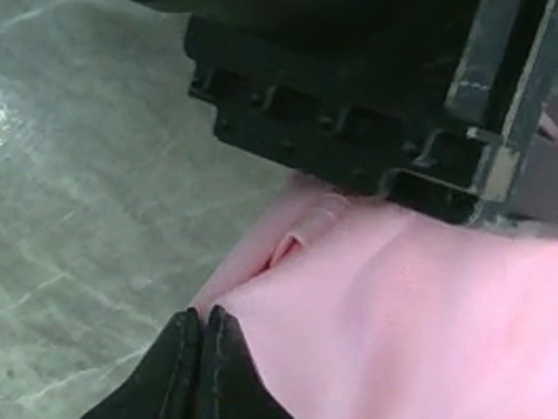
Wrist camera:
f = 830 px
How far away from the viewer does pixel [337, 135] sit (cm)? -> 15.9 centimeters.
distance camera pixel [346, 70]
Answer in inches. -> 5.9 inches.
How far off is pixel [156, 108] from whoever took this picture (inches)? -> 9.2 inches.
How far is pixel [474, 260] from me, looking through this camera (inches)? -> 8.3 inches.
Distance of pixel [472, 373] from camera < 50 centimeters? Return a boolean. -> True
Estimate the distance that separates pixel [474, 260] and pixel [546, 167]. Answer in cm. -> 3.2 centimeters.
